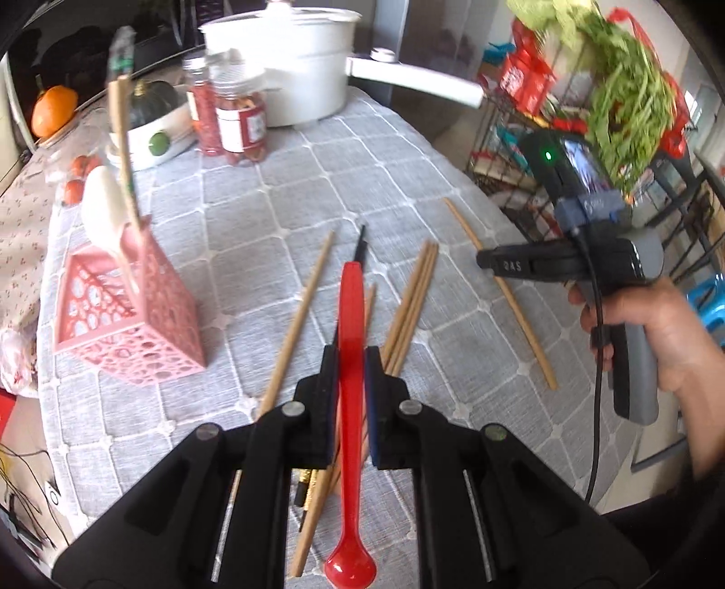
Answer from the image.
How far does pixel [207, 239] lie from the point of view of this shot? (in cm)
24.5
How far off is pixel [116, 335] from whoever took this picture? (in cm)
10.5
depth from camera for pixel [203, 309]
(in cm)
21.0
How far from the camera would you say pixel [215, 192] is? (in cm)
27.8
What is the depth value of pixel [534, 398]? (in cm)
18.6
